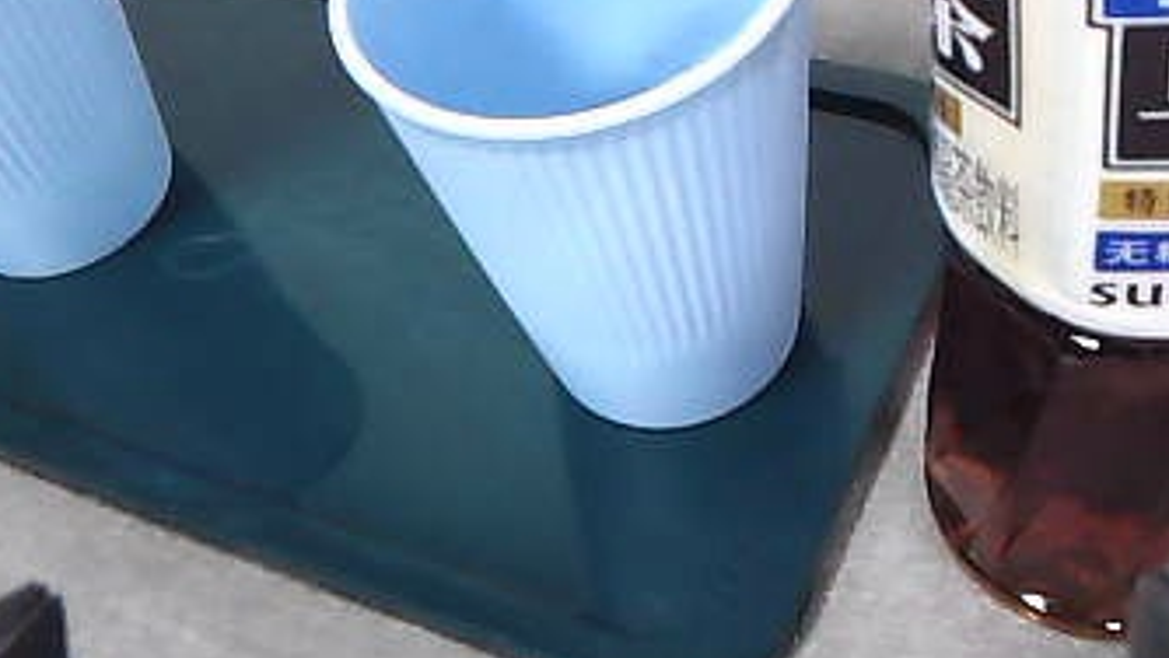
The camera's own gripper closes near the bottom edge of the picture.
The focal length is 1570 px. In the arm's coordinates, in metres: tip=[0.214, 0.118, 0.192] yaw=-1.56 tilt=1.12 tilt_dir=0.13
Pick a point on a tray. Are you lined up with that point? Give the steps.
Tray: at (288, 432)
Going straight down, the gripper lands: below the image
Error right in the image ≈ -0.107 m
Error up in the image ≈ 0.142 m
Image right, in the arm's axes = (cos(yaw), sin(yaw)) = (cos(-1.56), sin(-1.56)) = (0.011, -1.000)
Image up, in the arm's axes = (-sin(yaw), cos(yaw)) = (1.000, 0.011)
Move = error right × image right + error up × image up = -0.107 × (0.011, -1.000) + 0.142 × (1.000, 0.011) = (0.141, 0.109) m
Target = tip + move = (0.214, 0.118) + (0.141, 0.109) = (0.355, 0.227) m
Length of the move = √(0.141² + 0.109²) = 0.178 m
Lined up (within 0.02 m)? 0.178 ≥ 0.02, so no
